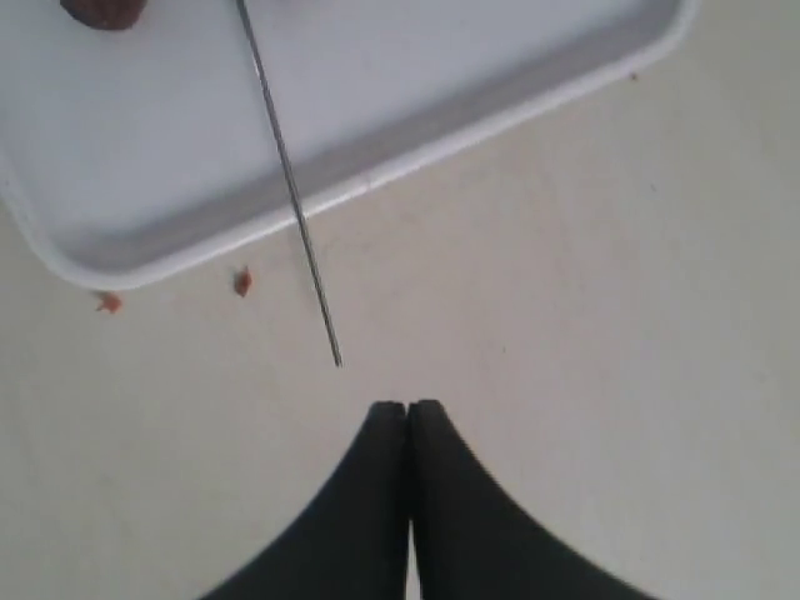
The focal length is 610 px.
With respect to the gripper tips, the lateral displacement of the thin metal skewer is 52 mm to the left.
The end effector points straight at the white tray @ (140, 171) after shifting 93 mm to the left and 30 mm up.
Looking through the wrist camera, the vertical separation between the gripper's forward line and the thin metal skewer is 76 mm up.
